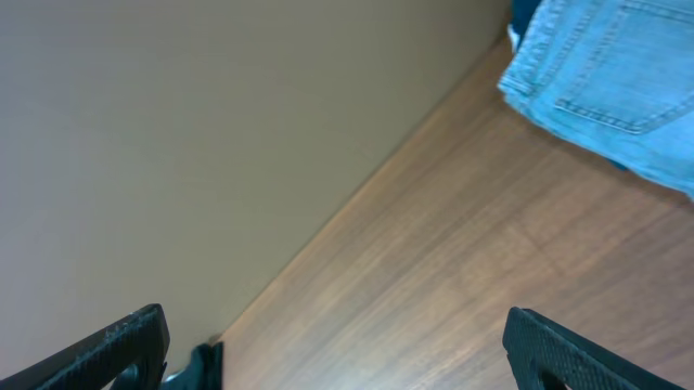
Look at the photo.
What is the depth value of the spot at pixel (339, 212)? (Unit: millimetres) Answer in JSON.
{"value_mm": 724}
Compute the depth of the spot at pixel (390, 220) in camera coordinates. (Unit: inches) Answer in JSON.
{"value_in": 24.0}
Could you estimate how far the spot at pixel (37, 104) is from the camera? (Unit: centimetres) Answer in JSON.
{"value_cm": 42.7}
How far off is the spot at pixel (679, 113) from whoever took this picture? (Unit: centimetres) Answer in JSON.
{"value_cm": 34.8}
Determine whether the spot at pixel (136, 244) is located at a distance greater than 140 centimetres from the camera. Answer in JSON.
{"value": false}
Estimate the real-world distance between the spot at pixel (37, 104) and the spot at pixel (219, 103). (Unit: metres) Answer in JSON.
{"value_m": 0.213}
